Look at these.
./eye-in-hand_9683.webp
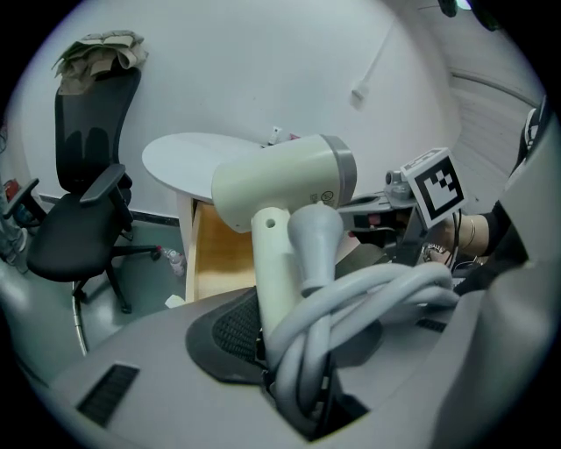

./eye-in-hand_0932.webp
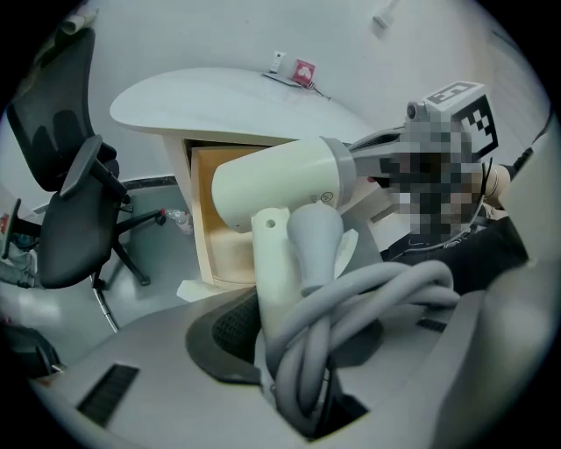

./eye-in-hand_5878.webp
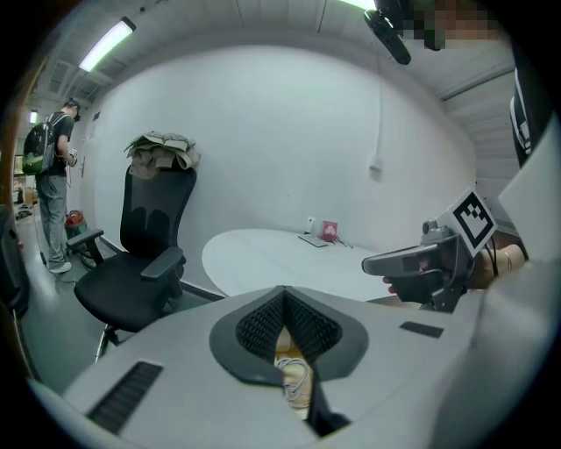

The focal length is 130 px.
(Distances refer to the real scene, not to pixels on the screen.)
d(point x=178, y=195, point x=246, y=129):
557 mm.
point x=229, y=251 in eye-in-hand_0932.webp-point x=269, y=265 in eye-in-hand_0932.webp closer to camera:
Point x=269, y=265 in eye-in-hand_0932.webp.
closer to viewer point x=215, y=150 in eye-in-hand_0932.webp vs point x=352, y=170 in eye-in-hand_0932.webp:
Point x=352, y=170 in eye-in-hand_0932.webp.
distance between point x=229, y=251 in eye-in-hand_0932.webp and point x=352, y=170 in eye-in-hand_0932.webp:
266 mm.
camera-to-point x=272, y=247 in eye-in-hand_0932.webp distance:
99 mm.
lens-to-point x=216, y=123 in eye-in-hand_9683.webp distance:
529 mm.
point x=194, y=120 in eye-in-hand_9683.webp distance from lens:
484 mm.
